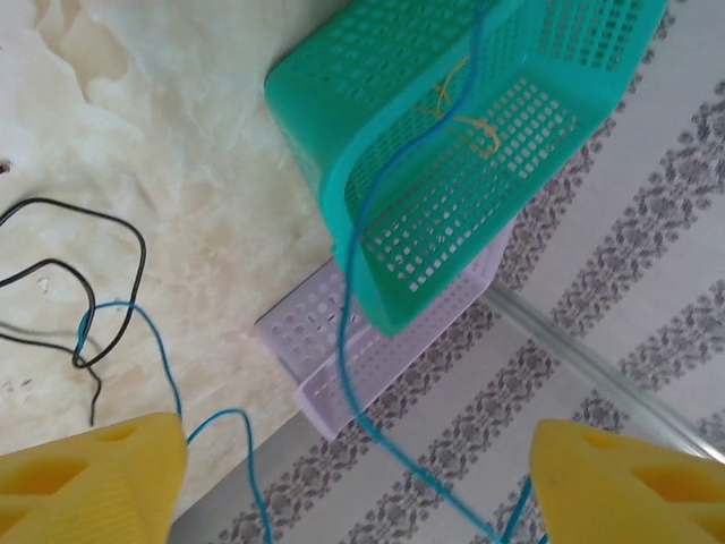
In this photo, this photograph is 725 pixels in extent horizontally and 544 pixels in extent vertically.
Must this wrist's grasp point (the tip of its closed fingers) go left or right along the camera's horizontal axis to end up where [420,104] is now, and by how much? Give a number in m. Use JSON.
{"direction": "right", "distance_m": 0.056}

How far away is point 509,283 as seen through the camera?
0.849 m

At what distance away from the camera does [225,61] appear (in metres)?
0.236

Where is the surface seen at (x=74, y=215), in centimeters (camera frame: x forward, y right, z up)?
(23.0, -14.6, 3.1)

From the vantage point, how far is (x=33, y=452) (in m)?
0.073

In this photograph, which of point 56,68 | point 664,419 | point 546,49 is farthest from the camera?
point 664,419

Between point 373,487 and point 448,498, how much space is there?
4.60 inches

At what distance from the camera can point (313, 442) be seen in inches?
28.99

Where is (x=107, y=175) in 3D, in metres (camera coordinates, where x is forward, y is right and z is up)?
(0.229, -0.128, 0.052)

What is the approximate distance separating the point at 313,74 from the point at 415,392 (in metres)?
0.640

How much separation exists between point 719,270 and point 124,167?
0.634 meters

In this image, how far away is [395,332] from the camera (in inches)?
15.77

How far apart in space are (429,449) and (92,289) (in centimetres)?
60.8

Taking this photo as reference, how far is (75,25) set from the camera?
18.0 cm

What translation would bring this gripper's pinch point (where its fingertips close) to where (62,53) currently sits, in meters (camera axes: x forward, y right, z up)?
(0.089, -0.122, 0.126)

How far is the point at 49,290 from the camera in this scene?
0.247 metres

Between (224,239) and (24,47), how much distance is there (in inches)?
6.61

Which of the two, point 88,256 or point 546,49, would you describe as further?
point 546,49

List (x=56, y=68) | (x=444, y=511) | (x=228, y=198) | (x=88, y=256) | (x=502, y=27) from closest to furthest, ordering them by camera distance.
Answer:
(x=56, y=68) < (x=88, y=256) < (x=228, y=198) < (x=502, y=27) < (x=444, y=511)

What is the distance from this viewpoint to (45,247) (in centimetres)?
23.0

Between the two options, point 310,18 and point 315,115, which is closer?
point 315,115

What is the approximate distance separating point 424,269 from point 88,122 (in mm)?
290

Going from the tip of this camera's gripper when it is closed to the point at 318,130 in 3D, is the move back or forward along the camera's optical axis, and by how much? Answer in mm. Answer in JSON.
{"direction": "forward", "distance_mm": 111}

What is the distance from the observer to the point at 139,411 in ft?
1.258

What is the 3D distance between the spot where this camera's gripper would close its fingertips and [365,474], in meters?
0.678

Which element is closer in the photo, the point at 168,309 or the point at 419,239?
the point at 168,309

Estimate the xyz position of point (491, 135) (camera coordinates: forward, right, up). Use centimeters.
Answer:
(45.0, 13.8, 14.2)
